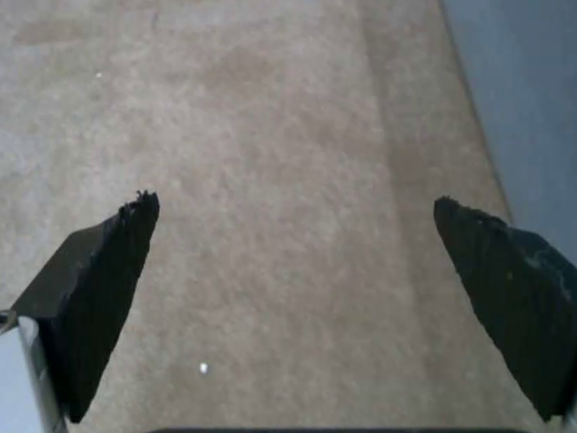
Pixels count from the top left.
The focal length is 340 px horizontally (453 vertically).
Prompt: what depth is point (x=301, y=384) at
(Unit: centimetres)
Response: Approximately 33.3cm.

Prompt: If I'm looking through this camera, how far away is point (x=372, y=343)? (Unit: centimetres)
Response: Close to 34.7cm.

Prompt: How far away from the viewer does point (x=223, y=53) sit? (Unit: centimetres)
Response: It's roughly 52.5cm from the lens.

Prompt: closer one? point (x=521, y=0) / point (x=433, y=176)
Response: Should be point (x=521, y=0).

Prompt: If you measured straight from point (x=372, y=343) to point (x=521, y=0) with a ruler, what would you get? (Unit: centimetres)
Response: Roughly 29.8cm in a straight line.

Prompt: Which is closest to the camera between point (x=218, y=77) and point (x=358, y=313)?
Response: I'd say point (x=358, y=313).

